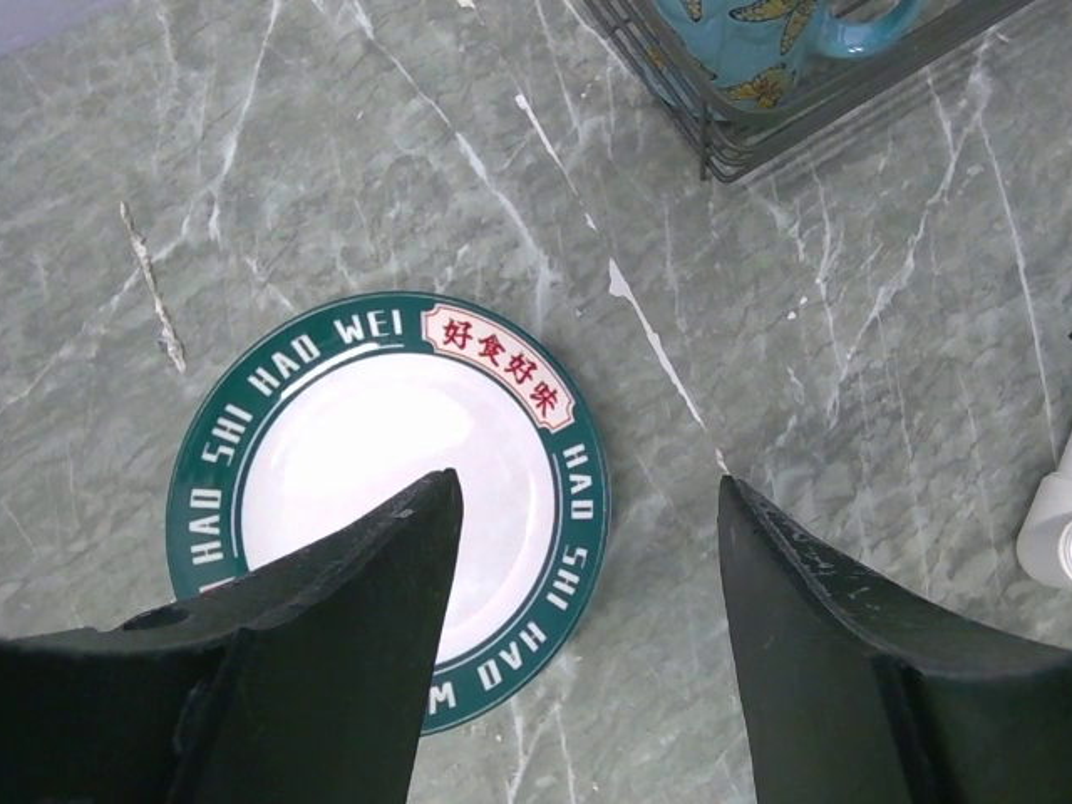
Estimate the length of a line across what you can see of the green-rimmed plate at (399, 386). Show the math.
Actual size ≈ 19.9 cm
Edge pixels: (215, 387), (590, 595)
Size in pixels = √((590 − 215)² + (595 − 387)²) = 429 px
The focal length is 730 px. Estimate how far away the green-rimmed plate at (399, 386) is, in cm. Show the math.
Depth = focal length × actual size / size in pixels = 730 × 19.9 / 429 = 33.9 cm
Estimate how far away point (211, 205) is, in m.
0.390
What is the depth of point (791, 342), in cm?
37.3
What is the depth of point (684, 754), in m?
0.337
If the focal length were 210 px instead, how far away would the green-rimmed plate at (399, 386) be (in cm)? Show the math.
Depth = focal length × actual size / size in pixels = 210 × 19.9 / 429 = 9.7 cm
